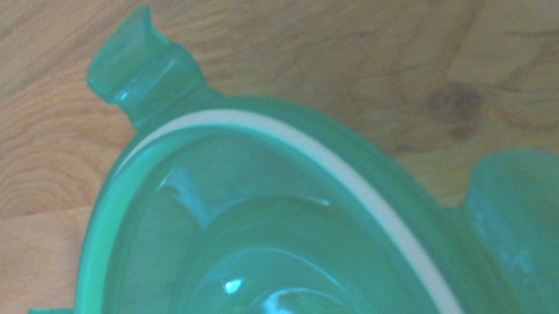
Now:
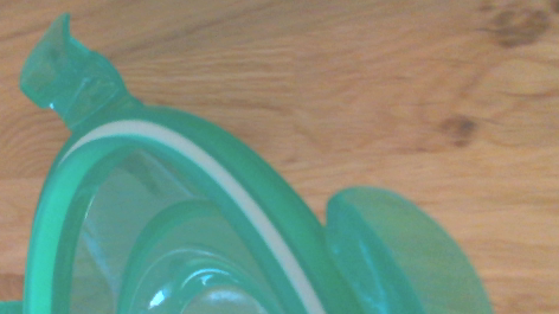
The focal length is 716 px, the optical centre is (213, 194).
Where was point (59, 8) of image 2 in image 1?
[13, 11]
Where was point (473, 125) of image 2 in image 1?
[476, 97]
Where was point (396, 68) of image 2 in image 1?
[353, 18]
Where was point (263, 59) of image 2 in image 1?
[197, 36]
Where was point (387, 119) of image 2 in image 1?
[351, 103]
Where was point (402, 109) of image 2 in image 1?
[369, 85]
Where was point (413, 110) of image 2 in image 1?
[385, 85]
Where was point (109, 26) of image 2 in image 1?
[53, 23]
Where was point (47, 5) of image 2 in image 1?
[4, 9]
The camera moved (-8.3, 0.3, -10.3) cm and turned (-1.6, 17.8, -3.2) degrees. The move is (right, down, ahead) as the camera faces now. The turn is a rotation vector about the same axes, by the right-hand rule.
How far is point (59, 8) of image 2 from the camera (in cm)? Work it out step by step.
In image 1: (13, 11)
Lens distortion: small
With the camera's turn undone = (13, 11) rotated by (1.6, -17.8, 3.2) degrees = (-248, -60)
Parallax in x = -248 - 59 = -307 px
Pixels from centre = -248 - 213 = -461 px
Depth = (focal length × move right - pixels from centre × move ahead) / parallax = (716 × (-8.3) - (-461) × (-10.3)) / (-307) = (-5942.8 - 4748.3) / (-307) = -10691.1 / (-307) = 34.8 cm
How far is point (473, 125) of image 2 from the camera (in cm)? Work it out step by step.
In image 1: (476, 97)
Lens distortion: small
With the camera's turn undone = (476, 97) rotated by (1.6, -17.8, 3.2) degrees = (248, 91)
Parallax in x = 248 - 473 = -225 px
Pixels from centre = 248 - 213 = 35 px
Depth = (focal length × move right - pixels from centre × move ahead) / parallax = (716 × (-8.3) - 35 × (-10.3)) / (-225) = (-5942.8 - (-360.5)) / (-225) = -5582.3 / (-225) = 24.8 cm
